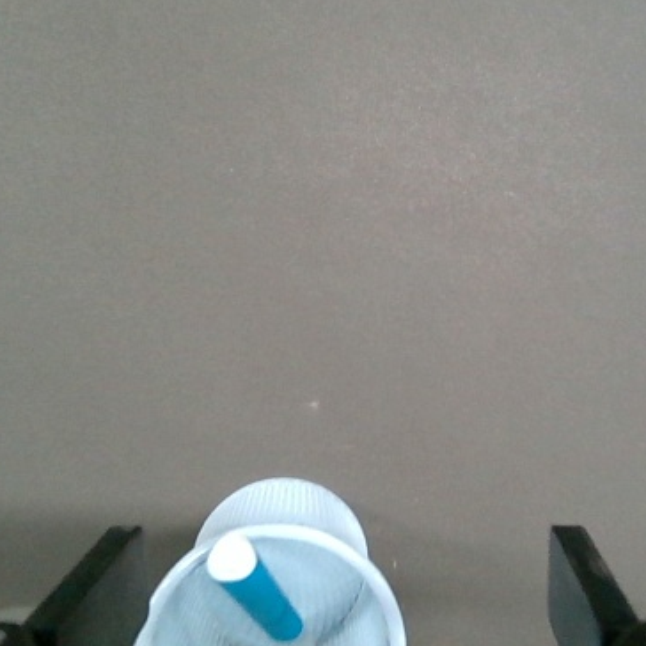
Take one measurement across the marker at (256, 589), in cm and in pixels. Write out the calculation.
True size: about 1.5 cm
Opposite edges: (238, 604), (274, 577)
Apparent size = sqrt((274 - 238)^2 + (604 - 577)^2) = 45 px
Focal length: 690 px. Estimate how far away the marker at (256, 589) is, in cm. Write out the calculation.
Depth = focal length * true size / apparent size = 690 * 1.5 / 45 = 23.0 cm
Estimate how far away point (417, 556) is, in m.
0.329
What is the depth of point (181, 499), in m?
0.316
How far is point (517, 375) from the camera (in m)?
0.335
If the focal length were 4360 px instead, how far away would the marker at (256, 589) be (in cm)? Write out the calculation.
Depth = focal length * true size / apparent size = 4360 * 1.5 / 45 = 145.3 cm
